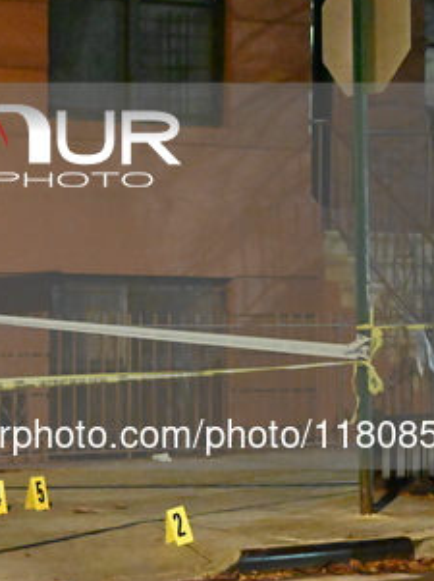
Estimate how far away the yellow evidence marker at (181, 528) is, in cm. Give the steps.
Edges: (179, 505), (179, 547)
Physical size across the line of sight ≈ 24.8 cm
Size in the image = 547 - 505 = 42 px
Focal length ≈ 1940 px
Depth = focal length × physical size / size in the image = 1940 × 24.8 / 42 = 1145.5 cm
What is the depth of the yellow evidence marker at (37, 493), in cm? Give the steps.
Edges: (38, 475), (38, 511)
Physical size across the line of sight ≈ 24.0 cm
Size in the image = 511 - 475 = 36 px
Depth = focal length × physical size / size in the image = 1940 × 24.0 / 36 = 1293.3 cm
